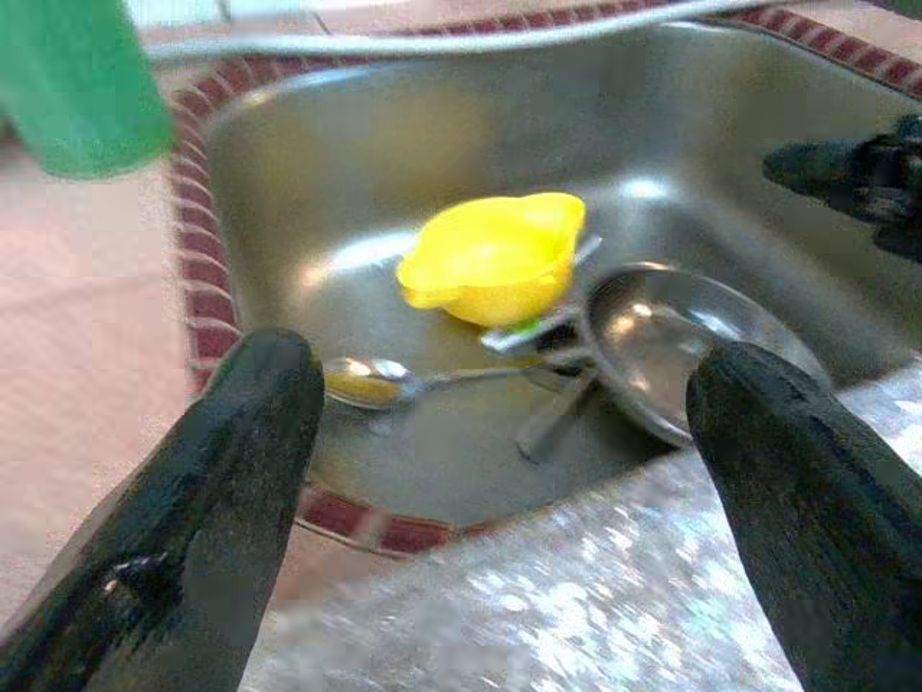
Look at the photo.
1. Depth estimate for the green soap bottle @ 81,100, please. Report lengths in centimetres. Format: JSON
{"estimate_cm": 23.1}
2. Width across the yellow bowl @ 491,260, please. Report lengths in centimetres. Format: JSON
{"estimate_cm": 11.7}
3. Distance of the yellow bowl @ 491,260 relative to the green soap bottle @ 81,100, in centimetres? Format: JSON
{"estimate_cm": 23.2}
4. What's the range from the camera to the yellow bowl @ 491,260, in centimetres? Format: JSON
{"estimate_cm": 38.2}
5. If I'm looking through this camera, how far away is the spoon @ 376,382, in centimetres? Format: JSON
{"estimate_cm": 34.9}
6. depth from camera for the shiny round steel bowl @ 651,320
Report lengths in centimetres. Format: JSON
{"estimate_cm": 37.9}
